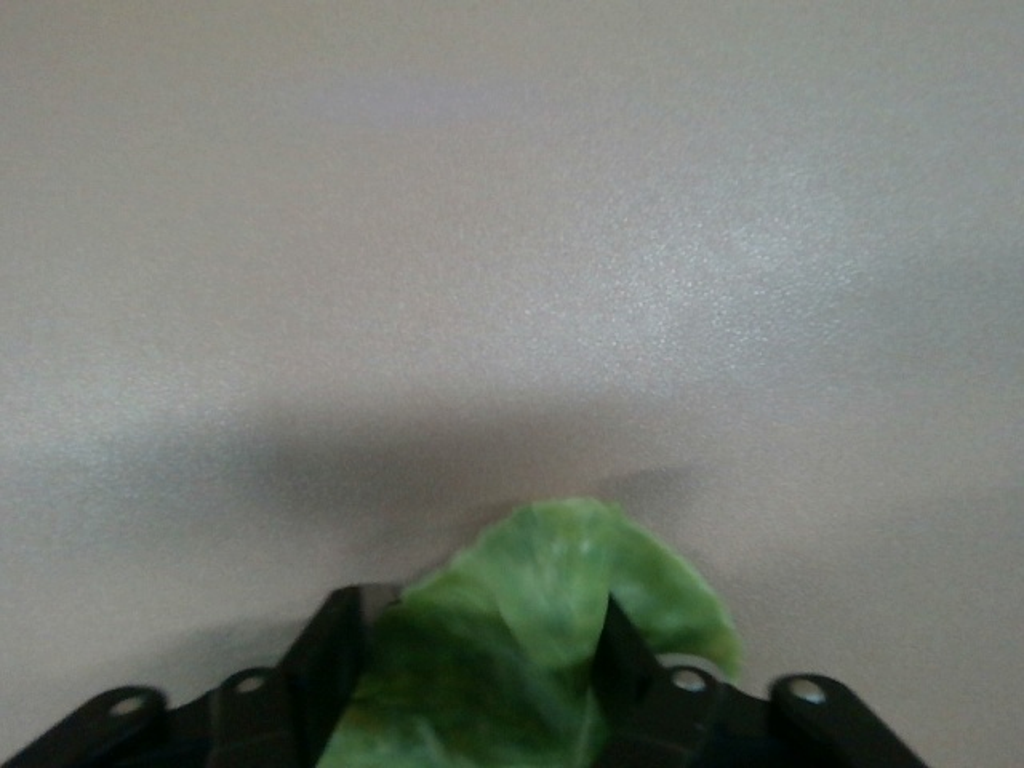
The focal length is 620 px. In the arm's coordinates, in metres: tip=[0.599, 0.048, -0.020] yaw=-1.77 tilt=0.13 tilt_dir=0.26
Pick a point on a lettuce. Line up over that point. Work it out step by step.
Lettuce: pixel (544, 618)
Spot straight below the gripper: (475, 611)
Gap right in the image ≈ 0.019 m
Gap up in the image ≈ 0.011 m
Image right, in the arm's axes = (cos(yaw), sin(yaw)) = (cos(-1.77), sin(-1.77)) = (-0.198, -0.980)
Image up, in the arm's axes = (-sin(yaw), cos(yaw)) = (0.980, -0.198)
Move = gap right × image right + gap up × image up = 0.019 × (-0.198, -0.980) + 0.011 × (0.980, -0.198) = (0.007, -0.021) m
Goal = tip + move = (0.599, 0.048) + (0.007, -0.021) = (0.606, 0.027) m
Length of the move = √(0.007² + (-0.021)²) = 0.022 m
Already lined up (within 0.02 m)? 0.022 ≥ 0.02, so no
